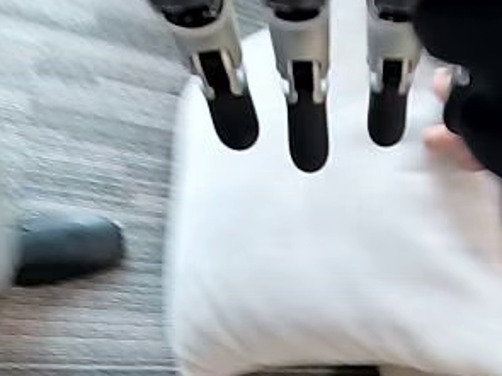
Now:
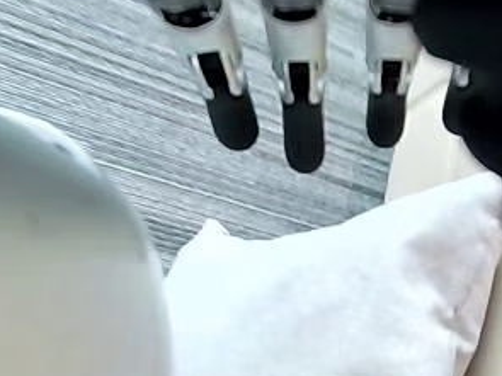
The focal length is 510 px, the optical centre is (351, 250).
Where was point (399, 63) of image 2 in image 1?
on the gripper
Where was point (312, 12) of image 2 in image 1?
on the gripper
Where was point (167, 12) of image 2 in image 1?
on the gripper
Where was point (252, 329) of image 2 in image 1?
hidden
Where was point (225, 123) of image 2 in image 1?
on the gripper
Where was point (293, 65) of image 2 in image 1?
on the gripper
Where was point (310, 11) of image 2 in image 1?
on the gripper
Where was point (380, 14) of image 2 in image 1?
on the gripper
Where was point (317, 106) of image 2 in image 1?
on the gripper
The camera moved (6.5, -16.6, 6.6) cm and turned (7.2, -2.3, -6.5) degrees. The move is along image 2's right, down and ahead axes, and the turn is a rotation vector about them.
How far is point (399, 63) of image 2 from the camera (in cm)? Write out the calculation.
Same point in image 1: it moves with the camera, so can't triangulate
Depth ≈ 15.8 cm
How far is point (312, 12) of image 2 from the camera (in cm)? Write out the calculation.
Same point in image 1: it moves with the camera, so can't triangulate
Depth ≈ 14.1 cm
